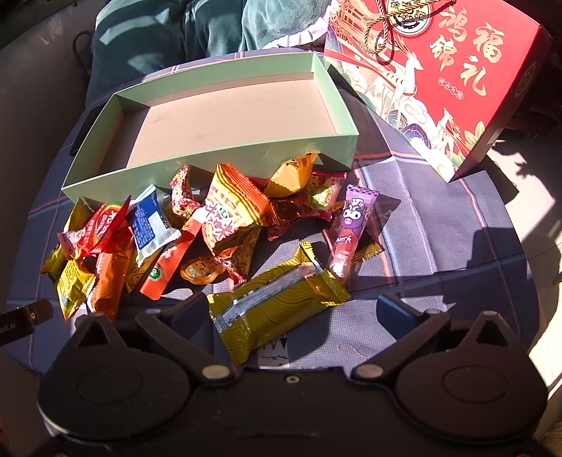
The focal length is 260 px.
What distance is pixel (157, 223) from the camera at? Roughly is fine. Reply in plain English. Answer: Relative to the camera, pixel (157, 223) sits at a depth of 23 cm.
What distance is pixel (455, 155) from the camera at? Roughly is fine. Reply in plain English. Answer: Relative to the camera, pixel (455, 155) sits at a depth of 28 cm.
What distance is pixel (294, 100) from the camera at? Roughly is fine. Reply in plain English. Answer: Relative to the camera, pixel (294, 100) sits at a depth of 39 cm.
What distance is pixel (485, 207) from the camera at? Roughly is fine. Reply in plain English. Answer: Relative to the camera, pixel (485, 207) sits at a depth of 29 cm.
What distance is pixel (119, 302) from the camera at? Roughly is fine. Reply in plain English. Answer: Relative to the camera, pixel (119, 302) sits at a depth of 23 cm.
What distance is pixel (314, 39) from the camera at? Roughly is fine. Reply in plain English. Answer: Relative to the camera, pixel (314, 39) sits at a depth of 45 cm.
